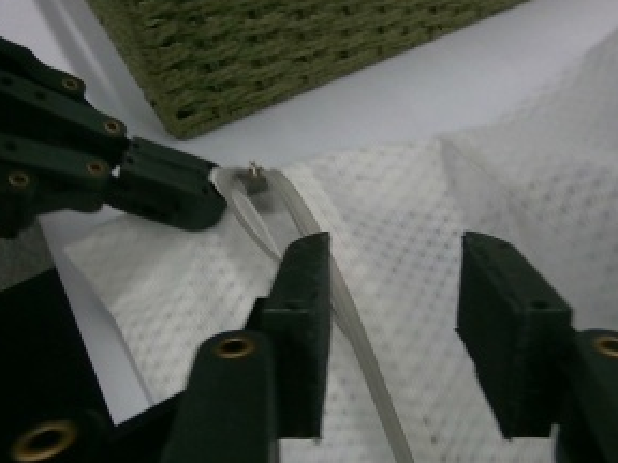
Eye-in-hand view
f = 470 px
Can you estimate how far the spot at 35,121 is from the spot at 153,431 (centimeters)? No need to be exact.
About 14 cm.
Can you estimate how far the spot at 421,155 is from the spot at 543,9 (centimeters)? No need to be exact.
About 18 cm.
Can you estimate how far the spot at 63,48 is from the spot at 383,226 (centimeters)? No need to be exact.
About 25 cm.
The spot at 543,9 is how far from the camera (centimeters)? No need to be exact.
About 33 cm.
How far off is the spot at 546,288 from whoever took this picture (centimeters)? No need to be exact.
About 7 cm.
